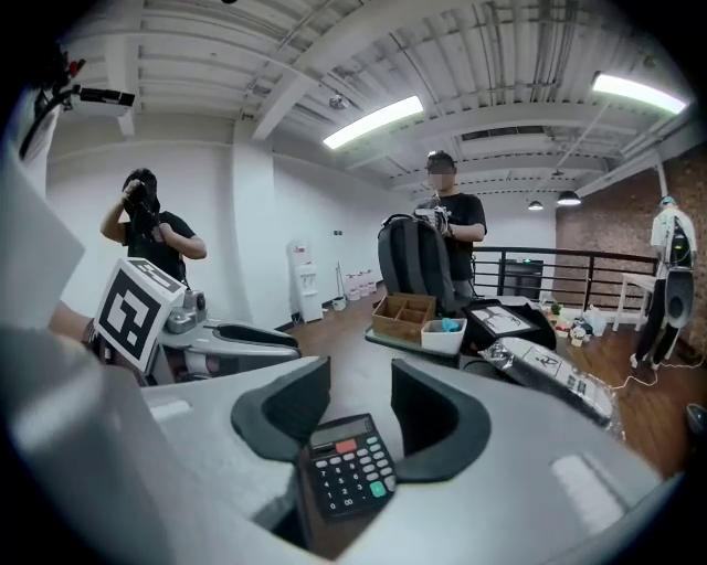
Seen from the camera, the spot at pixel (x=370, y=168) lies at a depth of 3.6 metres.
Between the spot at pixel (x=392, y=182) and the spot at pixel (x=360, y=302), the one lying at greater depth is the spot at pixel (x=392, y=182).
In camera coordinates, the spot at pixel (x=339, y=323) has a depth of 2.4 metres.
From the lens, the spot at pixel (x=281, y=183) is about 2.2 metres away.
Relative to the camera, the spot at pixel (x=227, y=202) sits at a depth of 1.7 metres.
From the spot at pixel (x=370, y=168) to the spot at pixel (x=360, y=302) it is 3.2 metres.
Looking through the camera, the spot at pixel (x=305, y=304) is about 2.5 metres away.
